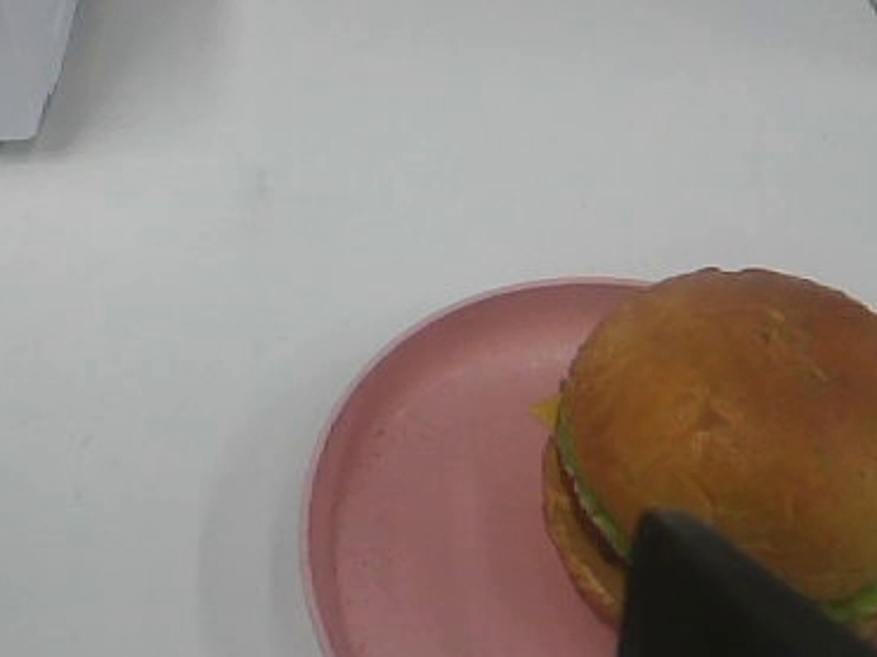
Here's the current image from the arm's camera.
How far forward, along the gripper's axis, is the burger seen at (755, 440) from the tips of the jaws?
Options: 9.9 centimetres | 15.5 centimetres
15.5 centimetres
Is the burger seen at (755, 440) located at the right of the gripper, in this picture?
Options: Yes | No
Yes
